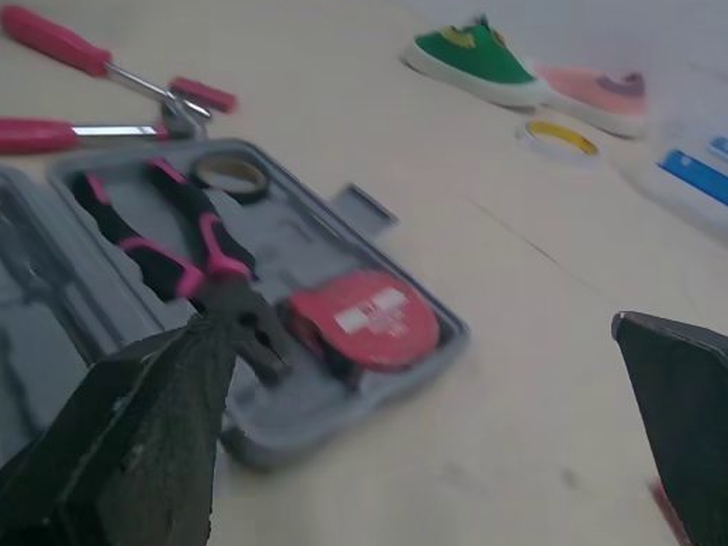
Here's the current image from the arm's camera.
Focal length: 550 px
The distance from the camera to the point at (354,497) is 7.9 in.
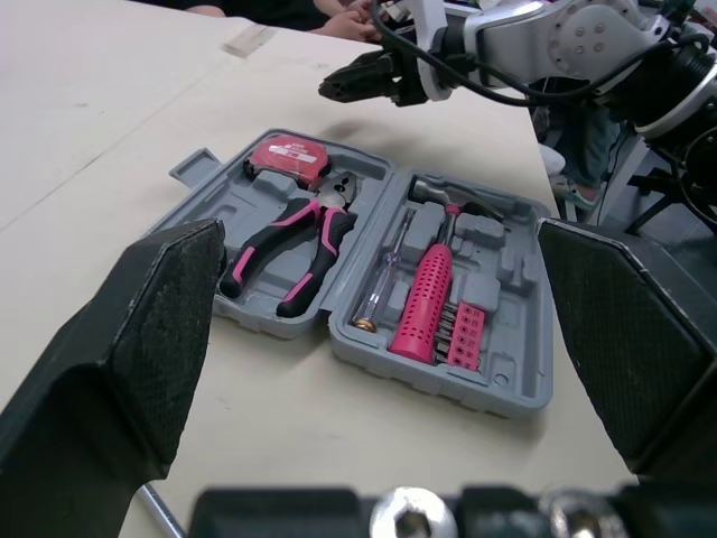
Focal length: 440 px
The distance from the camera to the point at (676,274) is 2.6 in.
